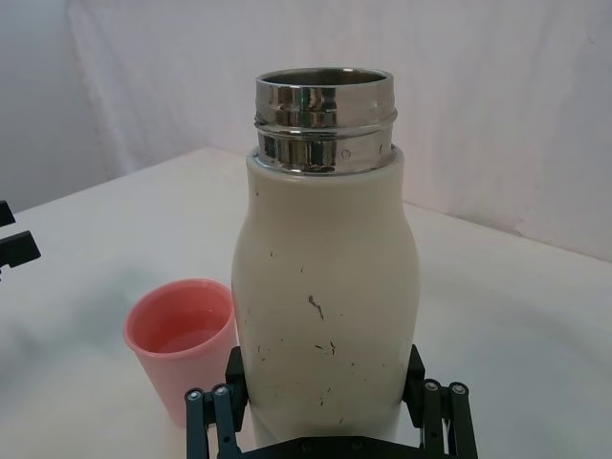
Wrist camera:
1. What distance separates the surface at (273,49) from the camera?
Approx. 535 mm
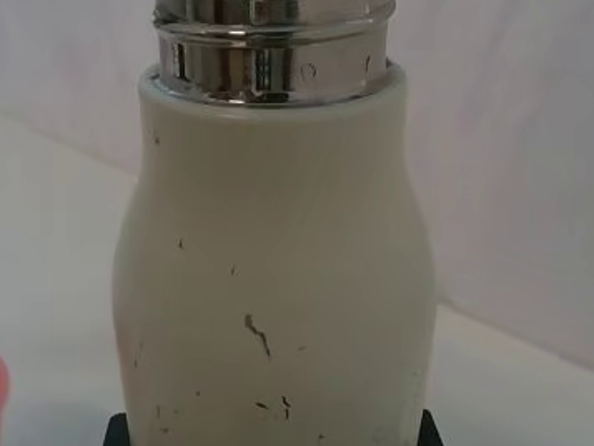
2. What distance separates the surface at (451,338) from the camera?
Approx. 480 mm
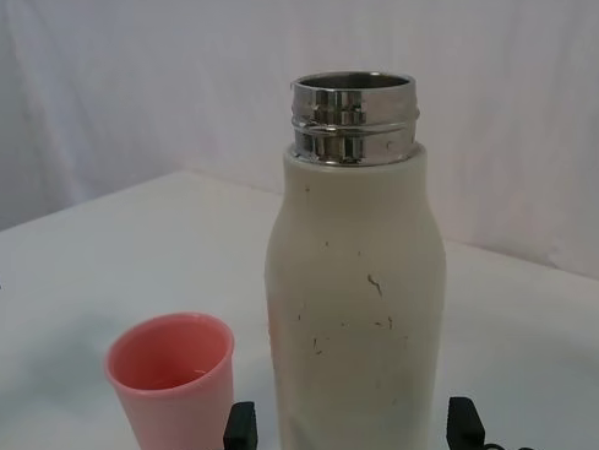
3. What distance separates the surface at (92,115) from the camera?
Approx. 906 mm
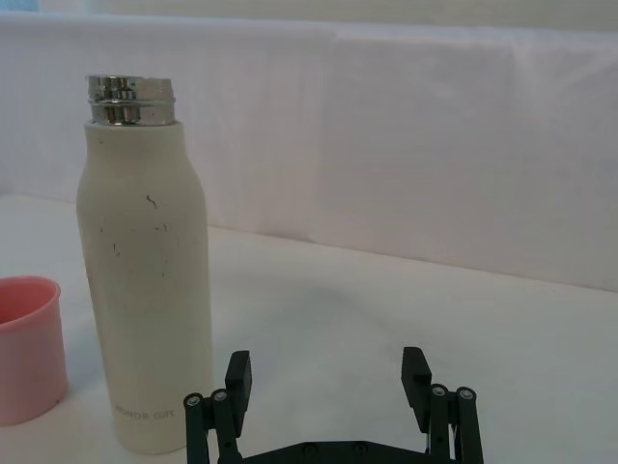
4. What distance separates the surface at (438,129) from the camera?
Approx. 468 mm
